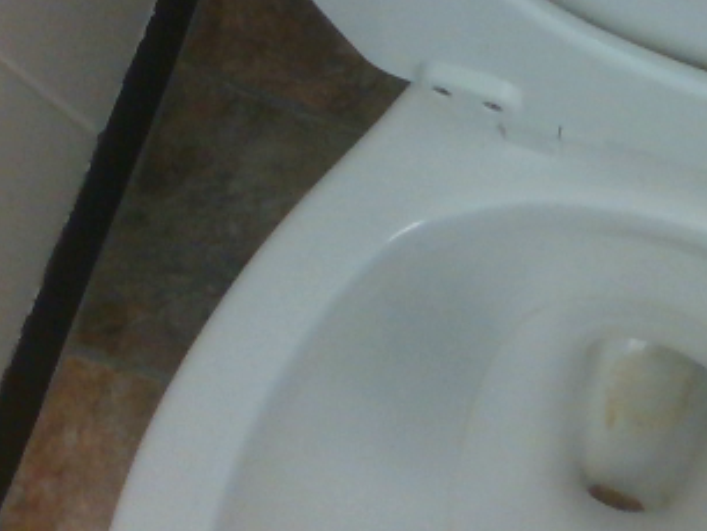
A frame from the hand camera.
The distance between the lens and the surface at (19, 469) is 31.5 inches.
The distance between the lens and the surface at (170, 469) is 20.3 inches.
The distance between the lens and the surface at (228, 26) is 32.3 inches.
The distance between the lens and the surface at (372, 191) is 20.8 inches.
The distance between the lens and the surface at (703, 73) is 18.1 inches.
The distance between the lens and the surface at (483, 209) is 21.1 inches.
In this image, the depth of the surface at (483, 441) is roughly 26.5 inches.
